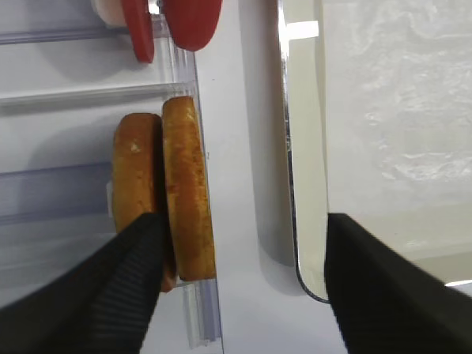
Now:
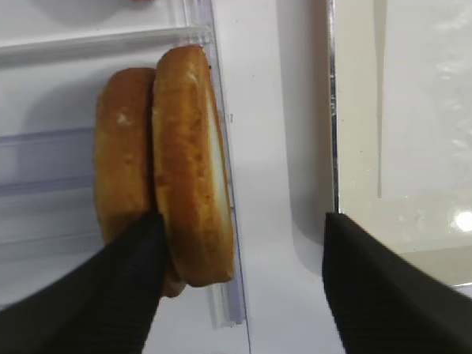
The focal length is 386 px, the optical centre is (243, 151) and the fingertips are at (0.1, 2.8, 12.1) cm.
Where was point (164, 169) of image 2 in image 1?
[173, 181]
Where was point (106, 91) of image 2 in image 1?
[119, 128]
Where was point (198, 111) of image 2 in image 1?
[196, 141]
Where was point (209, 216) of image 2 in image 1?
[206, 214]
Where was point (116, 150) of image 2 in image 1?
[130, 169]
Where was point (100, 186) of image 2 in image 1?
[117, 196]
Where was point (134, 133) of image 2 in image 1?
[143, 157]
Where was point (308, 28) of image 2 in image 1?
[268, 86]
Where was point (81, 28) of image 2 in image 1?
[87, 83]
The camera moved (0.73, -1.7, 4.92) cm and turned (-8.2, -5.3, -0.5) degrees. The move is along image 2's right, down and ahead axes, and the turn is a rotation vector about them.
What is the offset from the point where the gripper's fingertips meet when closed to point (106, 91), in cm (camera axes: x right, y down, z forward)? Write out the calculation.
Same point in image 1: (119, 128)
Lens distortion: small
Corrected for the turn = (119, 128) rotated by (8.2, 5.3, 0.5) degrees = (156, 72)
Parallax in x = 156 - 106 = 50 px
Pixels from centre = 156 - 243 = -87 px
Depth = (focal length · move right - pixels from centre · move ahead) / parallax = (386 · 0.73 - (-87) · 4.92) / 50 = (281.78 - (-428.04)) / 50 = 709.82 / 50 = 14.2 cm
Right of the camera = (x - centre x) · depth / focal length = (106 - 243) · 14.2 / 386 = -5.0 cm
Down from the camera = (y - centre y) · depth / focal length = (91 - 151) · 14.2 / 386 = -2.2 cm
Offset = (right, down, depth) - fingertips = (-5.0, -2.2, 14.2) - (0.1, 2.8, 12.1) = (-5.1, -5.0, 2.1) cm
Is that point where the fingertips would close? no
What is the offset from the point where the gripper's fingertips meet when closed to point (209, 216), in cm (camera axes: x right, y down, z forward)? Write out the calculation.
Same point in image 1: (206, 214)
Lens distortion: small
Corrected for the turn = (206, 214) rotated by (8.2, 5.3, 0.5) degrees = (242, 158)
Parallax in y = 158 - 216 = -58 px
Pixels from centre = 158 - 151 = 7 px
Depth = (focal length · move down - pixels from centre · move ahead) / parallax = (386 · (-1.7) - 7 · 4.92) / (-58) = (-656.2 - 34.44) / (-58) = -690.64 / (-58) = 11.9 cm
Right of the camera = (x - centre x) · depth / focal length = (209 - 243) · 11.9 / 386 = -1.0 cm
Down from the camera = (y - centre y) · depth / focal length = (216 - 151) · 11.9 / 386 = 2.0 cm
Offset = (right, down, depth) - fingertips = (-1.0, 2.0, 11.9) - (0.1, 2.8, 12.1) = (-1.1, -0.8, -0.2) cm
Is that point where the fingertips would close? yes
